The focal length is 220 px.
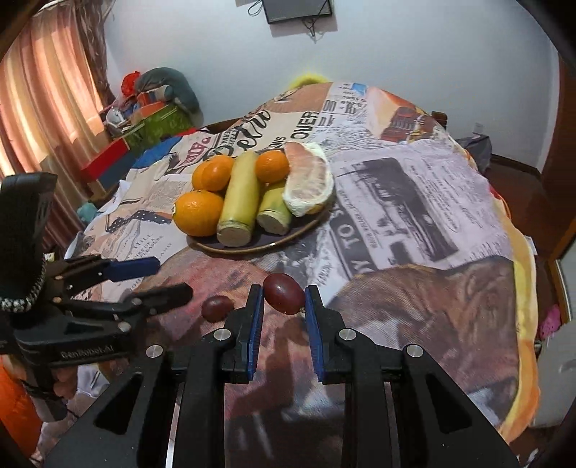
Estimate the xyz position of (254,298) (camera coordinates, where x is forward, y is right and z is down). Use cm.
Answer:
(10.5, -1.3, 2.9)

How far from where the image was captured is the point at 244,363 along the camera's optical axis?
0.068 meters

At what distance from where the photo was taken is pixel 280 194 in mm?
220

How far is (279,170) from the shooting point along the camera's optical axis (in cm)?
22.0

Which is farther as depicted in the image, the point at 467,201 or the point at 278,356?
the point at 467,201

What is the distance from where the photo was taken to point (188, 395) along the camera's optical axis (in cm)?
4.8

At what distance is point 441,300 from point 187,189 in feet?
1.179

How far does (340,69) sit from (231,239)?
1423 mm

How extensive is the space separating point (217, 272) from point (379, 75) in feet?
4.898

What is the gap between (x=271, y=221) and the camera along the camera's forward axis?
21.2cm

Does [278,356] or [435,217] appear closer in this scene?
[278,356]

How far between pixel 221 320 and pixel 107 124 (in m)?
2.006

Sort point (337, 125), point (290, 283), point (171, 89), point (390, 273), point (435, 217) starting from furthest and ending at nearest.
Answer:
point (171, 89)
point (337, 125)
point (435, 217)
point (390, 273)
point (290, 283)

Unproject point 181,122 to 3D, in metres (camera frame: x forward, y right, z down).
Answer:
(1.437, -0.781, -0.901)

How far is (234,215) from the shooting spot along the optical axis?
204 mm

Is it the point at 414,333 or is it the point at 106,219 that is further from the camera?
the point at 106,219

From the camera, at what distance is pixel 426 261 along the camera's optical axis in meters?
0.177

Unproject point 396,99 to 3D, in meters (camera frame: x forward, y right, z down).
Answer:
(0.483, 0.325, -0.398)

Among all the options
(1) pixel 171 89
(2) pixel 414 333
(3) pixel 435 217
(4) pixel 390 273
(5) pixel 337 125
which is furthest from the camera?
(1) pixel 171 89

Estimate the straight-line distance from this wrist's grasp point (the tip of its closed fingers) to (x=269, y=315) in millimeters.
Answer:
45

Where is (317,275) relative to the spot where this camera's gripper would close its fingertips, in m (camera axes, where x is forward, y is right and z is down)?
(0.057, 0.029, -0.006)

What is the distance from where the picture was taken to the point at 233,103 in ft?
4.613

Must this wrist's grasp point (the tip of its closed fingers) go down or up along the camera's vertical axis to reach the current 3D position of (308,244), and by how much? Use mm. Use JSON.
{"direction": "up", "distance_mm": 32}

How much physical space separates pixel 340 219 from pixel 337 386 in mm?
157

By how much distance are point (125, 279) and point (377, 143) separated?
409 millimetres

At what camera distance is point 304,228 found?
210 millimetres

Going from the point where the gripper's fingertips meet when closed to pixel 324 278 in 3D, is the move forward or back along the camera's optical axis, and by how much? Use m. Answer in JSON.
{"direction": "forward", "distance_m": 0.053}
